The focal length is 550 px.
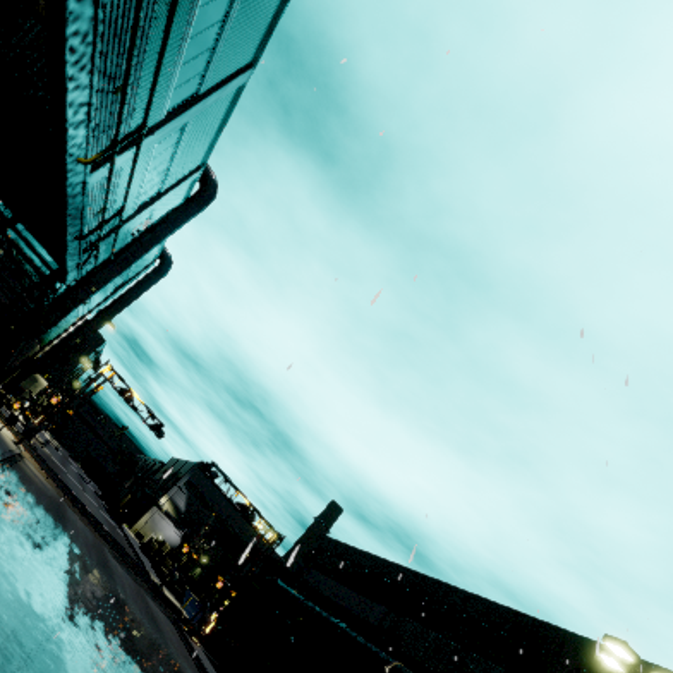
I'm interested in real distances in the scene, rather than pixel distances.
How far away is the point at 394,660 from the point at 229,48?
2592 centimetres

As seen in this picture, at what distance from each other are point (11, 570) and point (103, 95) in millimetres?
11621

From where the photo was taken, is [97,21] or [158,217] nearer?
[97,21]

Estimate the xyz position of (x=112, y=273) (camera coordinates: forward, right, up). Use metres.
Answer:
(23.89, -10.45, 2.96)

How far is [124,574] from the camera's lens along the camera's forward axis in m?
34.3

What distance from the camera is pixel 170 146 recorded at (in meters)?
19.6

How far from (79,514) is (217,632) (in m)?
12.9

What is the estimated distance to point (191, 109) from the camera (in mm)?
16787

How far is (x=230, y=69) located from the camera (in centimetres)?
1716

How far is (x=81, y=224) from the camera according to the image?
8.57 metres

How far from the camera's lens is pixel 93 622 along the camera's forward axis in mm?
16499

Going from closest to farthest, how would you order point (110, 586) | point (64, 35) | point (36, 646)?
point (64, 35), point (36, 646), point (110, 586)

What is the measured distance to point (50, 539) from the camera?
67.5 feet

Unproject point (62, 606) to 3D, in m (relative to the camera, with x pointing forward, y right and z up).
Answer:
(14.59, -7.47, -7.19)

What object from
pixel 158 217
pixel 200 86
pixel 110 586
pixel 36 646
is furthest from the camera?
pixel 158 217

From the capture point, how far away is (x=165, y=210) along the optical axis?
1095 inches

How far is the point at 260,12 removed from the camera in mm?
14997

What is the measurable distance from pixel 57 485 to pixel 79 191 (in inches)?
1400

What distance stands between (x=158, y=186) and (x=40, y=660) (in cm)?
1842

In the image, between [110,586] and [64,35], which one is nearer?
[64,35]

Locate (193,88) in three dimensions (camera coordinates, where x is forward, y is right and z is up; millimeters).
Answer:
(16350, -4644, 7969)

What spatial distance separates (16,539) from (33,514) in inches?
266

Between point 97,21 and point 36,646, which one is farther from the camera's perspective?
point 36,646
